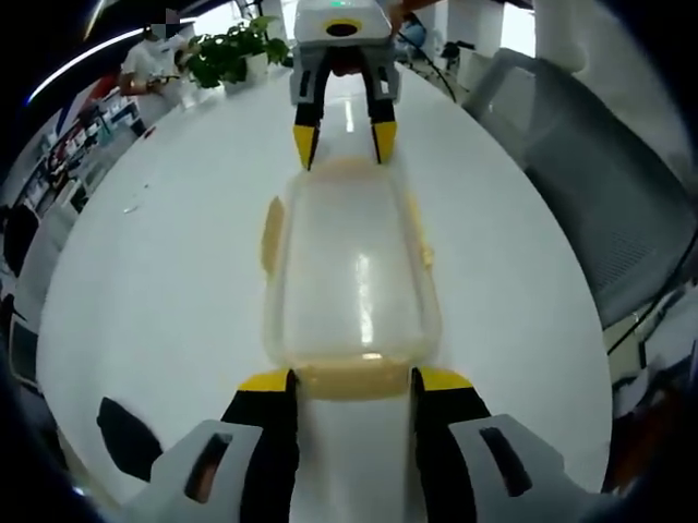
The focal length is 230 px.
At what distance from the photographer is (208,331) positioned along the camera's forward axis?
0.141 meters

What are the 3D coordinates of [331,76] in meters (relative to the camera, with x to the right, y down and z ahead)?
(-0.066, -0.517, 0.489)

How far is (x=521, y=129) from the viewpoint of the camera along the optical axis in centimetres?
25.3

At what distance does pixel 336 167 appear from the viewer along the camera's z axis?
0.227m

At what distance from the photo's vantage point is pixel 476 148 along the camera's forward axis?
0.248 m

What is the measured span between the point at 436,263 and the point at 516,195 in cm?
14.3

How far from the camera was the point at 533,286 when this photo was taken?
146 mm

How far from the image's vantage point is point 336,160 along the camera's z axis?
0.234 meters

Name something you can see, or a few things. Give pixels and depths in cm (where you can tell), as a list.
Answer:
- clear plastic container (349, 271)
- grey mesh chair (590, 162)
- end latch (354, 387): 11.4 cm
- white table (163, 271): 17.3 cm
- potted plant (236, 50)

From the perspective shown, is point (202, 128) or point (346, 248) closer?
point (346, 248)

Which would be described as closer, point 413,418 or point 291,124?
point 413,418

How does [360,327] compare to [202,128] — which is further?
[202,128]

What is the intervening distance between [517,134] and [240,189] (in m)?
0.414

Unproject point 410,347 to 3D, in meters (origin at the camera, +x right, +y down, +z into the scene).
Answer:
(0.034, 0.051, 0.131)

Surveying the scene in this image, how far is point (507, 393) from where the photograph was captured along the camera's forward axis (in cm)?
10.8

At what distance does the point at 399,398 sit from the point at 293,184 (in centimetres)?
20.5

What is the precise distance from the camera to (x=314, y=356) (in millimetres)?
131

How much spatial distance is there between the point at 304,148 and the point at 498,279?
0.204 m
